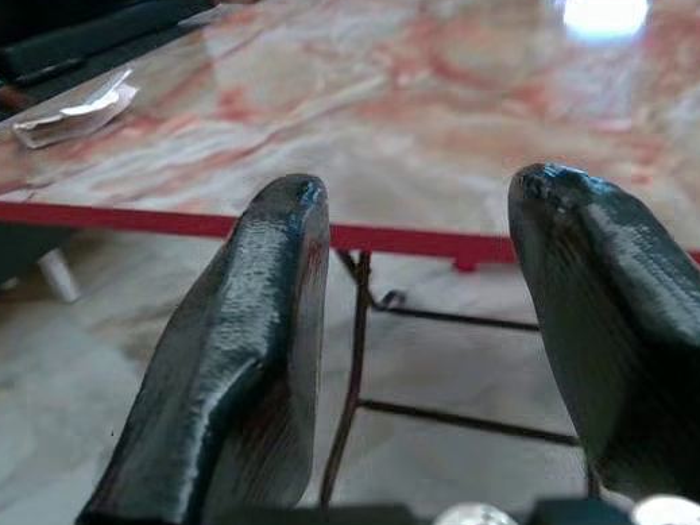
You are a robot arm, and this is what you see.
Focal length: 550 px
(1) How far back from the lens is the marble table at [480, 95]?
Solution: 16.9 inches
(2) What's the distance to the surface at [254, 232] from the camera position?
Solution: 2.8 inches
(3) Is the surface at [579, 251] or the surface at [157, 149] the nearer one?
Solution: the surface at [579, 251]
